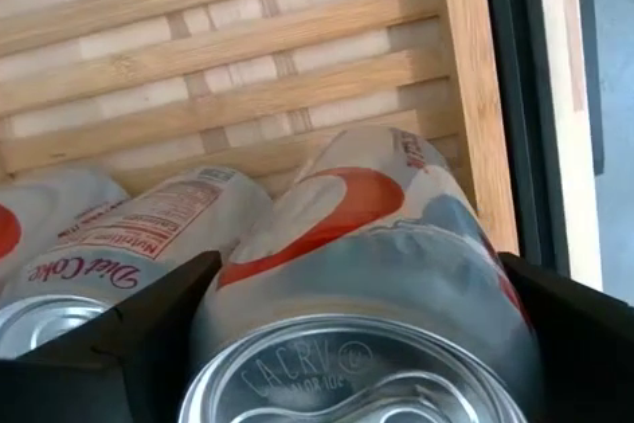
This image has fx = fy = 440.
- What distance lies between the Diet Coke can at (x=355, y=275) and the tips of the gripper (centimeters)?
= 3.9
